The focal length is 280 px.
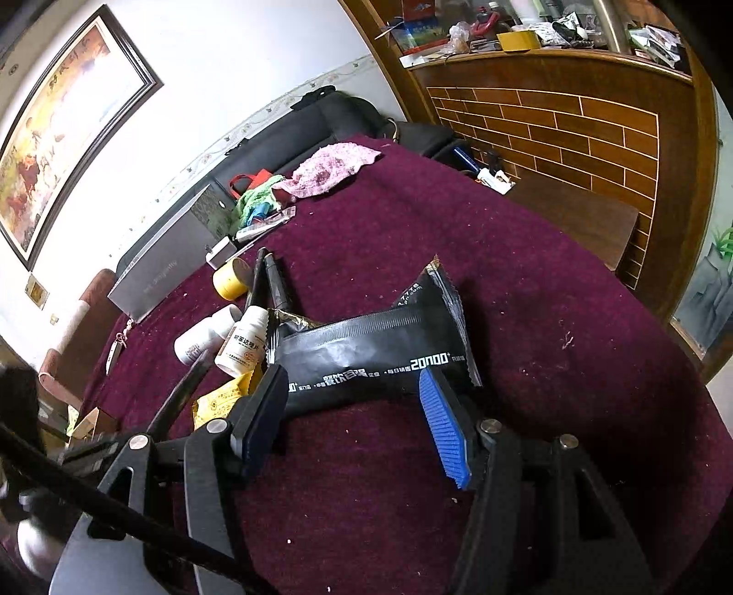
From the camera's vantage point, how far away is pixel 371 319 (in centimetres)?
13.8

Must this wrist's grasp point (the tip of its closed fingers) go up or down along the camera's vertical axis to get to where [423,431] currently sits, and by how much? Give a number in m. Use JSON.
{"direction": "down", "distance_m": 0.029}

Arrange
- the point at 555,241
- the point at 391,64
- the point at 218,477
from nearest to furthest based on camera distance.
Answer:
the point at 218,477 < the point at 555,241 < the point at 391,64

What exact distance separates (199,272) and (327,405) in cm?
40.9

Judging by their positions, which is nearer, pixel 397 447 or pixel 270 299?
pixel 397 447

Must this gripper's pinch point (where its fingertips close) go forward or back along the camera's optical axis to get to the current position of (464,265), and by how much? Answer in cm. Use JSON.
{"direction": "forward", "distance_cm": 5.2}

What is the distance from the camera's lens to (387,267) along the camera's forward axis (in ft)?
0.720

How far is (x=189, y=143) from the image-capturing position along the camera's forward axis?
4.167ft

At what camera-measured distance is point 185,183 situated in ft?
4.584

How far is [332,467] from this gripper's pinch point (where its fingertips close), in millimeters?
55

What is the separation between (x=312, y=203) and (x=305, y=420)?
31.5 cm

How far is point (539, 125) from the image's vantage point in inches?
20.33

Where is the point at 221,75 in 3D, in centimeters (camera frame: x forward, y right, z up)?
(108.3, -73.4, 127.3)

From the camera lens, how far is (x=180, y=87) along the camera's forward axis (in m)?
1.038

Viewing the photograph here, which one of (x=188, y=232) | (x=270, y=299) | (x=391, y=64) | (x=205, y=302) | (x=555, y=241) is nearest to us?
(x=555, y=241)

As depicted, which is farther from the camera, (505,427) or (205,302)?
(205,302)

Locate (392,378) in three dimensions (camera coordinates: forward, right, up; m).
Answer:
(0.132, 0.019, -0.037)

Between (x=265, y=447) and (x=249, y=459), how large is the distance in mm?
13

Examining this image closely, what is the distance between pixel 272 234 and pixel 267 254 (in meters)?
0.089

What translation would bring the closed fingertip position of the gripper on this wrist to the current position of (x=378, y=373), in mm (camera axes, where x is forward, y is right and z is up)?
(3, 11, 1)

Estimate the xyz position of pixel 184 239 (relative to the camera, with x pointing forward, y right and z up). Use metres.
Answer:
(0.421, -0.290, 0.106)

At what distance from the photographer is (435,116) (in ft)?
3.434

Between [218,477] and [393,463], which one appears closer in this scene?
[218,477]

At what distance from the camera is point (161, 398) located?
10.40 inches

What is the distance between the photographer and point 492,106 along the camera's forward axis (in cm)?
63.6

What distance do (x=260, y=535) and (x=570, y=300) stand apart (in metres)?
0.226

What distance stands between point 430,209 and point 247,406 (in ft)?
0.721
